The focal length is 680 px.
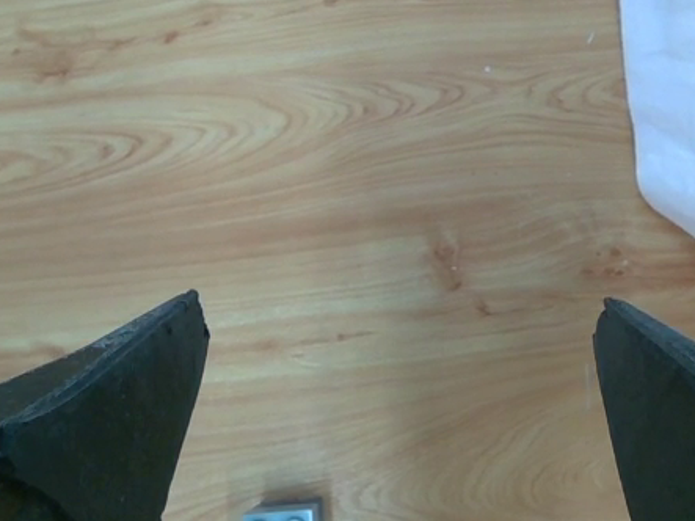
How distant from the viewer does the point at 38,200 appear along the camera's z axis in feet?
1.28

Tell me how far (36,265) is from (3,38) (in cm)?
14.3

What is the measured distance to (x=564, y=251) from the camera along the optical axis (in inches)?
14.10

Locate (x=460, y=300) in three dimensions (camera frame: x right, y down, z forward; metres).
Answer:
(0.061, 0.021, 0.358)

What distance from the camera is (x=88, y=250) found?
38.1 cm

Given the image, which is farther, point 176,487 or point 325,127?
point 325,127

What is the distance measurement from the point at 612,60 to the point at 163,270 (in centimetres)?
28.0

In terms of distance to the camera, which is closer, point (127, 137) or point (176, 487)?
point (176, 487)

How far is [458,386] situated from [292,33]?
0.22 metres

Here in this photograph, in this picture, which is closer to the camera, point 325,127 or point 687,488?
point 687,488

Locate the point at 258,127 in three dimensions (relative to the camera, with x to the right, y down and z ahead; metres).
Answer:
(-0.050, -0.075, 0.388)

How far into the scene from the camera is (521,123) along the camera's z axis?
0.38 metres

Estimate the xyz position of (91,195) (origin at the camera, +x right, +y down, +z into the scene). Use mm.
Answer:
(-141, -37, 388)

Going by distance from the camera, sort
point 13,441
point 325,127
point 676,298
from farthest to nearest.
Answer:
point 325,127 > point 676,298 > point 13,441

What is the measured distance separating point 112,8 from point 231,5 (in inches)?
2.82

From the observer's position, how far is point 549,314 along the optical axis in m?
0.35

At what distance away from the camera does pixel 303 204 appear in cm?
37.6

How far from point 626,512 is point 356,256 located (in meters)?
0.19

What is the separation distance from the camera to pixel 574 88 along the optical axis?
37.7cm

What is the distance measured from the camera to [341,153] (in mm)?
380

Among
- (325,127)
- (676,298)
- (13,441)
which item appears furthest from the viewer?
(325,127)

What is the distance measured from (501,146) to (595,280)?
0.09m

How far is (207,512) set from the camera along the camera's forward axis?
347 millimetres
